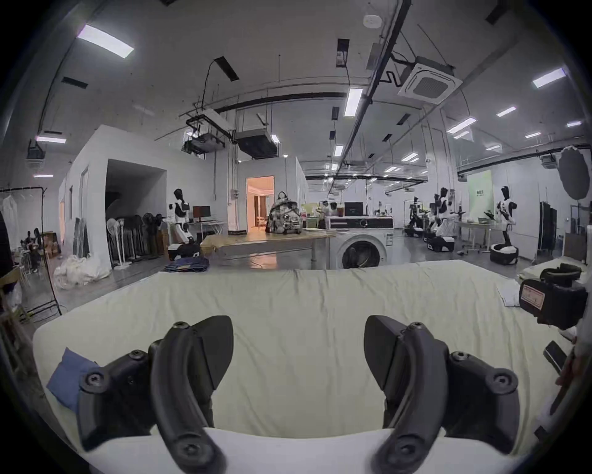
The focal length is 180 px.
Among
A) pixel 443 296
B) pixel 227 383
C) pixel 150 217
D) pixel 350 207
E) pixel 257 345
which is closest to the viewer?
pixel 227 383

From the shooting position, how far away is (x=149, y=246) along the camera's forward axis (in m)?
3.621

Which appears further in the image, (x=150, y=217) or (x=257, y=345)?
(x=150, y=217)

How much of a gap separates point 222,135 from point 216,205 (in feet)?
8.733

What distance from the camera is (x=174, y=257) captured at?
3.195 meters

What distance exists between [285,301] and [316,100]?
22.698ft

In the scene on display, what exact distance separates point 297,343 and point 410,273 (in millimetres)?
707

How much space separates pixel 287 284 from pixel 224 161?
638.7cm

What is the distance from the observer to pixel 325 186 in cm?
794.1

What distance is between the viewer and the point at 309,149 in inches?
297.81

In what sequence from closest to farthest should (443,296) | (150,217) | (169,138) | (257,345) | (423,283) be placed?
(257,345) → (443,296) → (423,283) → (150,217) → (169,138)

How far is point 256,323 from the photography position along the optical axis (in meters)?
0.468

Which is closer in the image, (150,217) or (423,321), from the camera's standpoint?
(423,321)

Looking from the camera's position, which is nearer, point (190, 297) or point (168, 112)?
point (190, 297)

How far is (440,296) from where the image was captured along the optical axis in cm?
50.5

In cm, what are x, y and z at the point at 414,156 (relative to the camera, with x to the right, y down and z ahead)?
(525.4, -359.3, 613.2)

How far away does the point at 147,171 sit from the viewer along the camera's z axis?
11.680ft

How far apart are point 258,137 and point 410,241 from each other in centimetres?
595.0

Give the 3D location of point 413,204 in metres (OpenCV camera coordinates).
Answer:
(4.617, -1.303, 5.879)

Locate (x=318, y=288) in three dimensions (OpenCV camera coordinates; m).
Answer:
(0.095, 0.215, 0.719)

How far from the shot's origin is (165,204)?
3972 mm

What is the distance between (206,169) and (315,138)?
4995 millimetres

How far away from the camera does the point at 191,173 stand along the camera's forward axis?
16.240 ft
